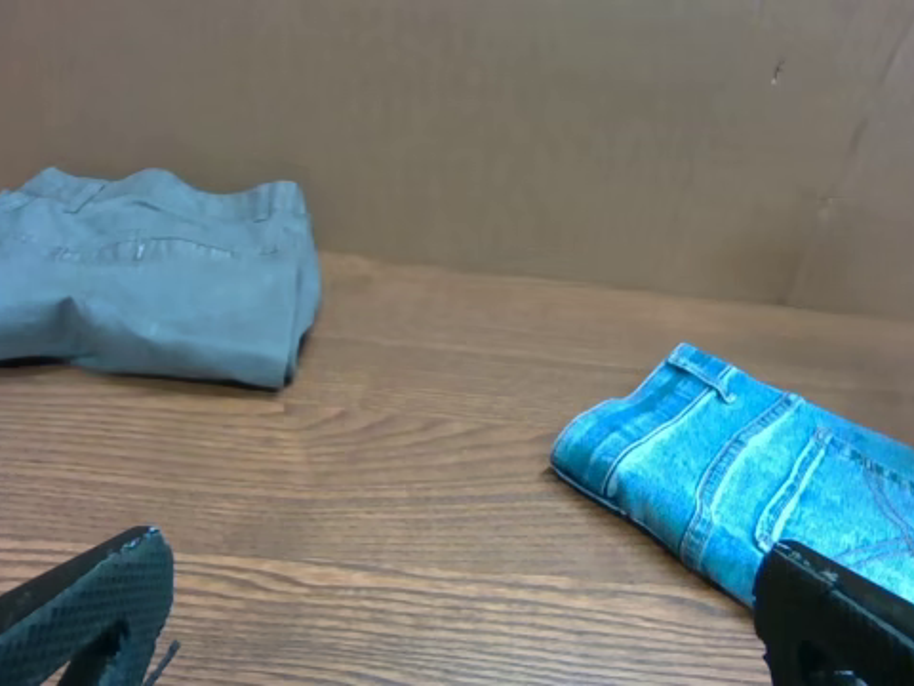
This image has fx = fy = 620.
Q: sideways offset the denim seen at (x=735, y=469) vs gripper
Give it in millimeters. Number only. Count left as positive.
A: -152
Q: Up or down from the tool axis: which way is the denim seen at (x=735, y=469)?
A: down
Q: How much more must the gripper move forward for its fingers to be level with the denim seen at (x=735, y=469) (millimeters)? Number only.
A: 214
